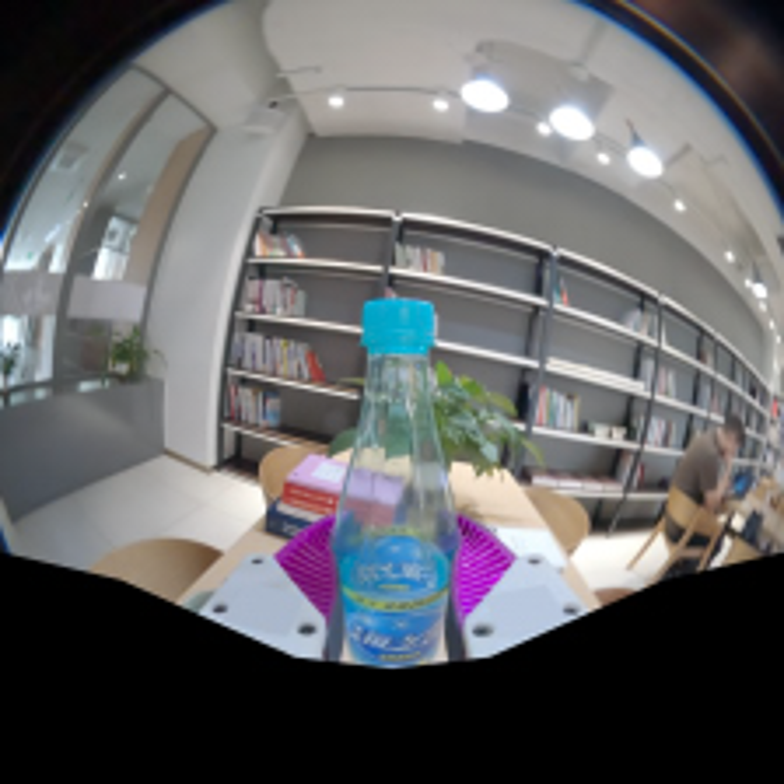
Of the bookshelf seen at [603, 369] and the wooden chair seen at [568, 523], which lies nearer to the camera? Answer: The wooden chair.
